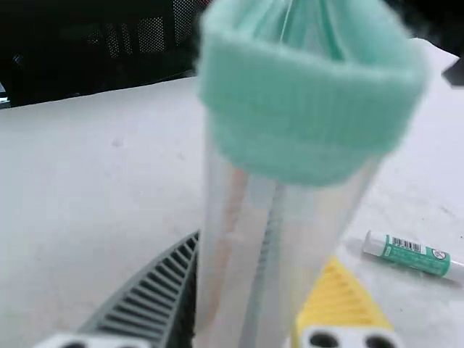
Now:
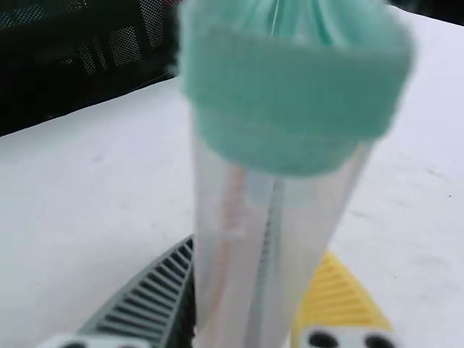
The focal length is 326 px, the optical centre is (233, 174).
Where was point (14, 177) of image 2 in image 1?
[28, 149]
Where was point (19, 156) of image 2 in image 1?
[36, 129]
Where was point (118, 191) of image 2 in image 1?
[132, 179]
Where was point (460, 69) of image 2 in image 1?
out of view
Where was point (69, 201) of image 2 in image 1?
[82, 182]
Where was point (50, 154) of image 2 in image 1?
[67, 131]
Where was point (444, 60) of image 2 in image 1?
out of view
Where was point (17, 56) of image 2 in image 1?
[45, 28]
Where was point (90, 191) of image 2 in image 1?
[105, 175]
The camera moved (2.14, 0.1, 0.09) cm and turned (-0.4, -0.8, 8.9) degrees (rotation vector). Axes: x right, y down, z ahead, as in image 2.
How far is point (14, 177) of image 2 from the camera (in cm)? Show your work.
Same point in image 1: (28, 149)
Lens distortion: small
Without the rotation = (28, 149) rotated by (0.4, 0.8, -8.9) degrees = (33, 178)
Parallax in x = 33 - 14 = 19 px
Pixels from centre = 33 - 233 = -200 px
Depth = (focal length × move right - pixels from centre × move ahead) / parallax = (326 × 2.14 - (-200) × 0.09) / 19 = (697.64 - (-18)) / 19 = 715.64 / 19 = 37.7 cm
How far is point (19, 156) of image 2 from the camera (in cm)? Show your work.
Same point in image 1: (36, 129)
Lens distortion: small
Without the rotation = (36, 129) rotated by (0.4, 0.8, -8.9) degrees = (37, 158)
Parallax in x = 37 - 19 = 18 px
Pixels from centre = 37 - 233 = -196 px
Depth = (focal length × move right - pixels from centre × move ahead) / parallax = (326 × 2.14 - (-196) × 0.09) / 18 = (697.64 - (-17.64)) / 18 = 715.28 / 18 = 39.7 cm
